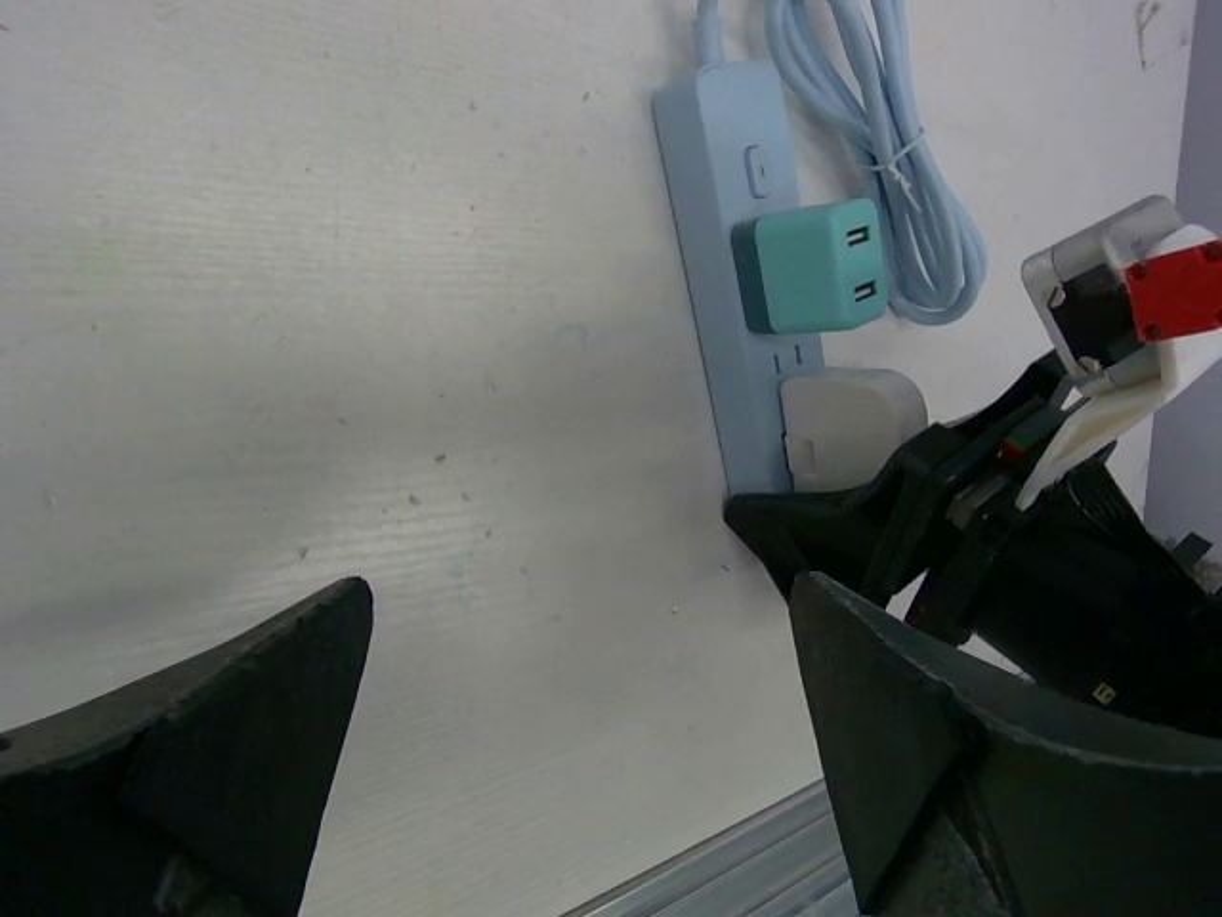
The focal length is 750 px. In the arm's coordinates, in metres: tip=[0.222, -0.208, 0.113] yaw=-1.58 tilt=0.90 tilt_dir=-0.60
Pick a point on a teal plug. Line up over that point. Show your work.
Teal plug: at (812, 268)
Going straight down, the gripper lands at: (400, 505)
Offset right in the picture ≈ 0.117 m
Offset up in the picture ≈ 0.075 m
Picture right, in the arm's axes = (cos(yaw), sin(yaw)) = (cos(-1.58), sin(-1.58)) = (-0.009, -1.000)
Picture up, in the arm's axes = (-sin(yaw), cos(yaw)) = (1.000, -0.009)
Move = offset right × picture right + offset up × picture up = 0.117 × (-0.009, -1.000) + 0.075 × (1.000, -0.009) = (0.074, -0.118) m
Target = tip + move = (0.222, -0.208) + (0.074, -0.118) = (0.296, -0.326) m
Distance to move = √(0.074² + (-0.118)²) = 0.139 m
Lined up before moving (within 0.02 m)? 0.139 ≥ 0.02, so no
